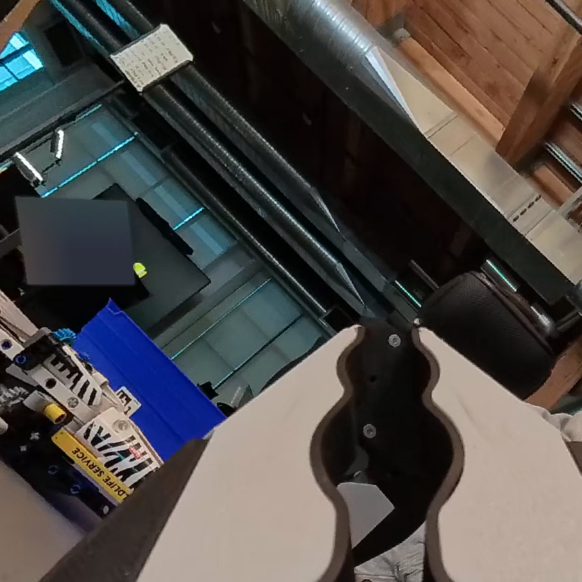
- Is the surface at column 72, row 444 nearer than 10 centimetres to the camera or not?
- no
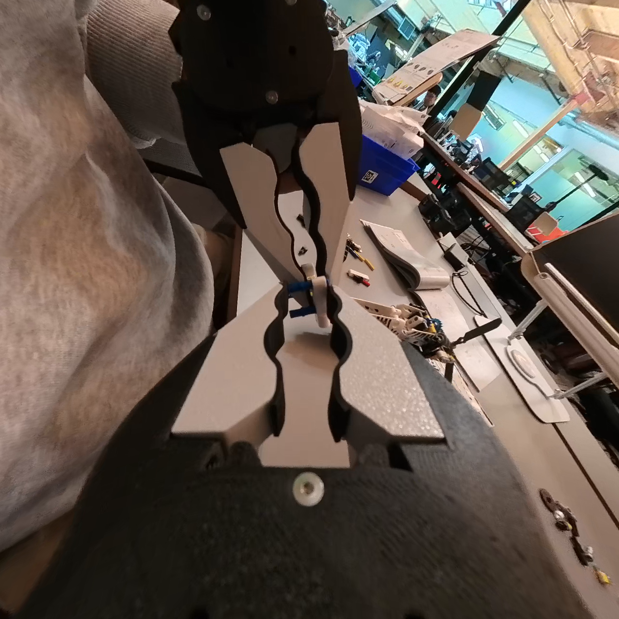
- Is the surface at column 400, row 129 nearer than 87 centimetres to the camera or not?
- yes
